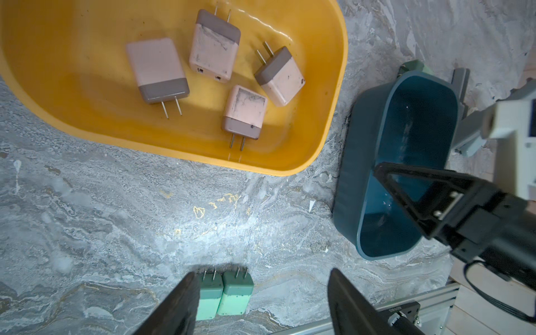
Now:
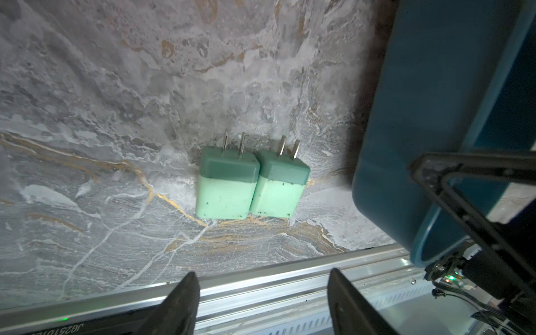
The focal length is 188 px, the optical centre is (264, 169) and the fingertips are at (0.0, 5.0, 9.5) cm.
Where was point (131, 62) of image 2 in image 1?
[158, 240]
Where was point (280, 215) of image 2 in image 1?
[236, 313]
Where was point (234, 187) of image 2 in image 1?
[208, 302]
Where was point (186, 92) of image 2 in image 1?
[184, 249]
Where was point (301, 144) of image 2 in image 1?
[250, 265]
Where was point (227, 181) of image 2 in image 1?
[204, 299]
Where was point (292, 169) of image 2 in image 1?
[242, 287]
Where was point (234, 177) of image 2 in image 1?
[208, 296]
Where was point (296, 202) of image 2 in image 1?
[246, 303]
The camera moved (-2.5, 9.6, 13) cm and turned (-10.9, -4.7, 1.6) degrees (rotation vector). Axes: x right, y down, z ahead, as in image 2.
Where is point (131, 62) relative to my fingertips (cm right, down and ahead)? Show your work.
Same point in image 1: (158, 240)
Lens distortion: small, but non-square pixels can throw off triangulation
Estimated depth ≈ 11.0 cm
Right of the camera ≈ -7.8 cm
Down from the camera ≈ -5.9 cm
From the fingertips = (right, down, depth) - fingertips = (-7.8, -5.9, 11.0) - (0.0, 5.0, 9.5) = (-7.8, -10.9, 1.5) cm
Between the fingers? no
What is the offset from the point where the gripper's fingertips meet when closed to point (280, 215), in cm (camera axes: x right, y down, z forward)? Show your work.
Same point in image 1: (236, 313)
Lens distortion: small, but non-square pixels can throw off triangulation
Estimated depth ≈ 15.4 cm
Right of the camera ≈ 1.4 cm
Down from the camera ≈ 3.5 cm
From the fingertips = (right, down, depth) - fingertips = (1.4, 3.5, 15.4) - (0.0, 5.0, 9.5) = (1.4, -1.5, 5.9) cm
Between the fingers? no
